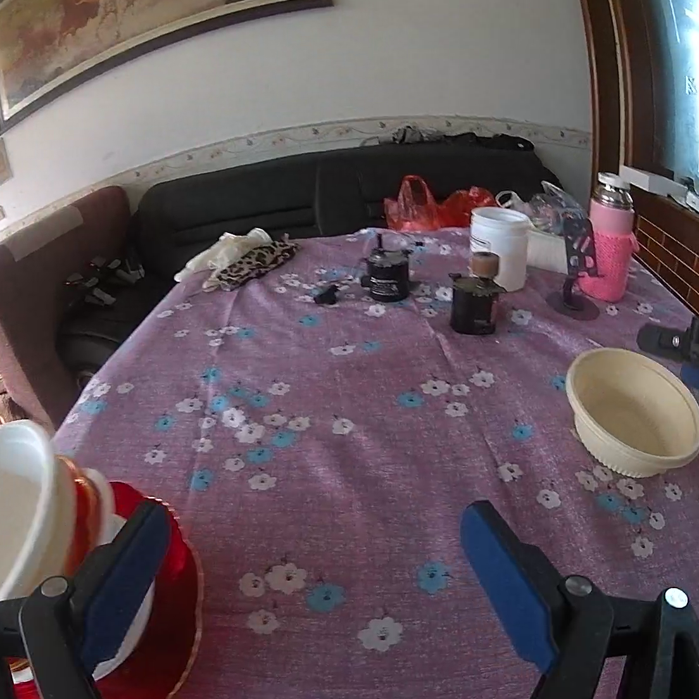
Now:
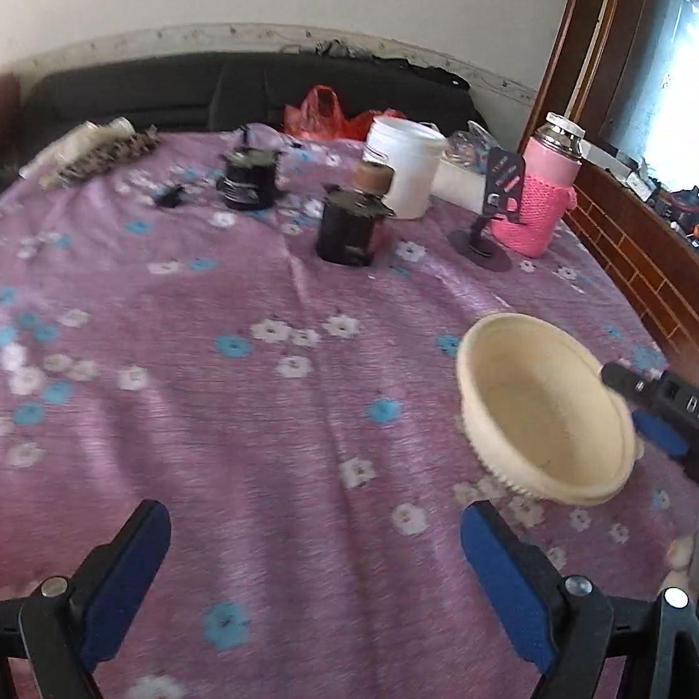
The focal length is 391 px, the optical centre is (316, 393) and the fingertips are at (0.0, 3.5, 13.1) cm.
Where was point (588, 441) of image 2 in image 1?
[669, 429]
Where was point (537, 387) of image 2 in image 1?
[627, 399]
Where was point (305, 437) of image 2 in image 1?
[471, 453]
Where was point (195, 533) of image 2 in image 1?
[406, 519]
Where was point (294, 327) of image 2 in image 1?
[451, 383]
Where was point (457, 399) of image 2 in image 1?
[570, 417]
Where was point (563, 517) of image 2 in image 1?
[660, 490]
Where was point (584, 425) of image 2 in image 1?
[665, 419]
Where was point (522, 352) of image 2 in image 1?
[612, 375]
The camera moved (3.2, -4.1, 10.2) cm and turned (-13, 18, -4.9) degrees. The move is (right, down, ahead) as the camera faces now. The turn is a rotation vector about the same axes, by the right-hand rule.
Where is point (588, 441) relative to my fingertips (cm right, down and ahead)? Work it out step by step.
Match in image 1: (669, 429)
Lens distortion: too large to triangulate
Depth ≈ 23.8 cm
Right of the camera ≈ 20.3 cm
Down from the camera ≈ 3.6 cm
Offset = (right, down, depth) - fingertips = (20.3, 3.6, 23.8) - (0.0, 3.5, 13.1) = (20.3, 0.1, 10.7) cm
If I closed now, would that point be between the fingertips? no
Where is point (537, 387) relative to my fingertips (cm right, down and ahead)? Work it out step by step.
Match in image 1: (627, 399)
Lens distortion: too large to triangulate
Depth ≈ 27.0 cm
Right of the camera ≈ 17.3 cm
Down from the camera ≈ -0.5 cm
Offset = (right, down, depth) - fingertips = (17.3, -0.5, 27.0) - (0.0, 3.5, 13.1) = (17.3, -4.0, 13.9) cm
If I closed now, would that point be between the fingertips? no
